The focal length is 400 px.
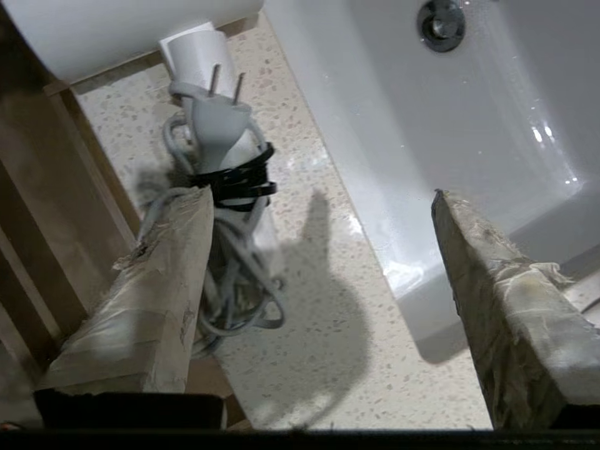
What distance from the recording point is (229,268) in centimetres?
23.1

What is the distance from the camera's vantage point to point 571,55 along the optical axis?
1.288 ft

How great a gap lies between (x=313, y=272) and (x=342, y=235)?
33 mm

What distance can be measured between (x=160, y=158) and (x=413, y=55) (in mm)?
339

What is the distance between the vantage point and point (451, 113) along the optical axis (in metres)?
0.473

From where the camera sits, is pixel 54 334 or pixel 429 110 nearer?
pixel 429 110

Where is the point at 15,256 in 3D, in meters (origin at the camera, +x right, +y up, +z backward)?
(-0.481, -0.054, -0.668)

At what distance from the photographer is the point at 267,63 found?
26.3 centimetres

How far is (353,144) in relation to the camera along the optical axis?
0.447m

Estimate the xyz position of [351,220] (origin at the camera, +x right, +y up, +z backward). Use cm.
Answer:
(3.6, 0.3, -28.5)

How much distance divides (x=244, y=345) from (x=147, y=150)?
0.144 m

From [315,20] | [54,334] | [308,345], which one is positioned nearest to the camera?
[308,345]

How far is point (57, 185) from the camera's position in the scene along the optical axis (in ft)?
2.512

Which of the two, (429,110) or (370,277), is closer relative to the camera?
(370,277)

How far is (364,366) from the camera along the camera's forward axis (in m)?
0.293

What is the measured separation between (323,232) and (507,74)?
1.067ft

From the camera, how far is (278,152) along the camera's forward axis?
26.9cm

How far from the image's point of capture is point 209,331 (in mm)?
251

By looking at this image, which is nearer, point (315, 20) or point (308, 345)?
point (308, 345)

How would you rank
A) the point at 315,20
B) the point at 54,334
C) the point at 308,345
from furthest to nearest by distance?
the point at 54,334 → the point at 315,20 → the point at 308,345

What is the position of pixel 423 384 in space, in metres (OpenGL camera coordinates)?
(0.092, -0.120, -0.303)

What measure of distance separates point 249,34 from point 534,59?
1.057 ft
